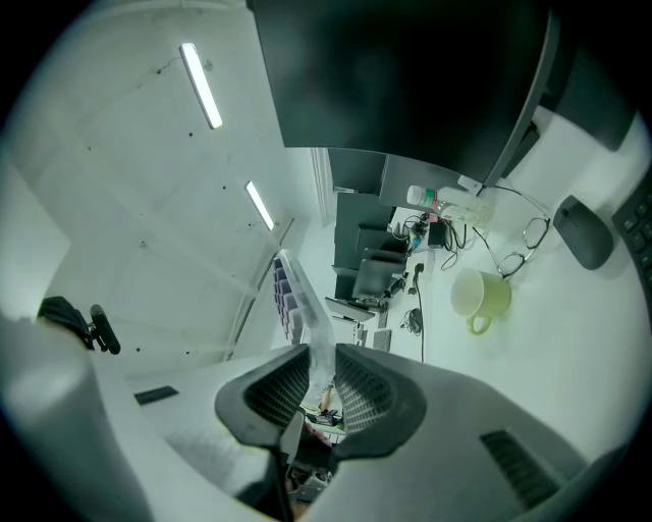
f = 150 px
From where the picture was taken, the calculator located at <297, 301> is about 0.120 m away.
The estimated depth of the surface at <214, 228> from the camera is 2.279 m.
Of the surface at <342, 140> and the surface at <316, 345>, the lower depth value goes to the surface at <316, 345>.
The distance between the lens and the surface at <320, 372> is 0.100 m.
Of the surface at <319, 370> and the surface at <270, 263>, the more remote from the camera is the surface at <270, 263>.
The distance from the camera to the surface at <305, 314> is 0.113 m.
